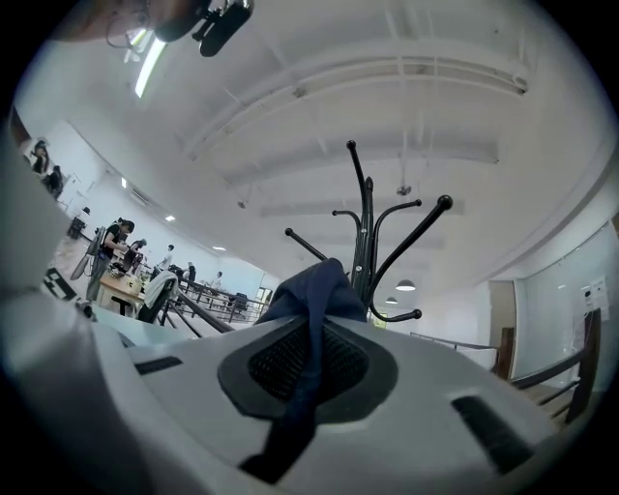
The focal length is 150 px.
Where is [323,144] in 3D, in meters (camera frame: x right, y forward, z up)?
(0.205, 2.114, 1.621)

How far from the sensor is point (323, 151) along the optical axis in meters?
2.232

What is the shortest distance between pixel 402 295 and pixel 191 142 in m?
8.322

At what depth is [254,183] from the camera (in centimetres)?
326.4

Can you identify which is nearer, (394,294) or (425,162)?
(425,162)

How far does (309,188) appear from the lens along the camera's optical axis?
3.101m

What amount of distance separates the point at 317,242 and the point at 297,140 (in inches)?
139.17

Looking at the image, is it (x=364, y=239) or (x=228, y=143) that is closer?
(x=364, y=239)

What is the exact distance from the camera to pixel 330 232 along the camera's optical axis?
4.533m

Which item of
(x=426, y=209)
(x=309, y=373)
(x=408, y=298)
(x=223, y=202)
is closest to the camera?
(x=309, y=373)

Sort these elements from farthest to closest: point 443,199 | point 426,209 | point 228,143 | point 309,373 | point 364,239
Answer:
point 426,209 → point 228,143 → point 364,239 → point 443,199 → point 309,373

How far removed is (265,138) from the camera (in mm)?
2146

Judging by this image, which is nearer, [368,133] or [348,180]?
[368,133]

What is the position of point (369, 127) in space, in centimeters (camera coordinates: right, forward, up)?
(83.6, 166.4, 165.6)

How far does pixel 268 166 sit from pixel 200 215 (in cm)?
287.7

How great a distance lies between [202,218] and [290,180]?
3215 mm

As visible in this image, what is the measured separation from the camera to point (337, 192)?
3.050 metres

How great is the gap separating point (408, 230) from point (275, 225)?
4.127 metres

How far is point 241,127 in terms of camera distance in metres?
1.933

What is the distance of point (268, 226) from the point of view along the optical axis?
5.124 m

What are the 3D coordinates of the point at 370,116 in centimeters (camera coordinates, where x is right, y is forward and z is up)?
(80.8, 151.7, 171.9)

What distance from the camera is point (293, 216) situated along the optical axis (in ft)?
13.842

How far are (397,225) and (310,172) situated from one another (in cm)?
246.7
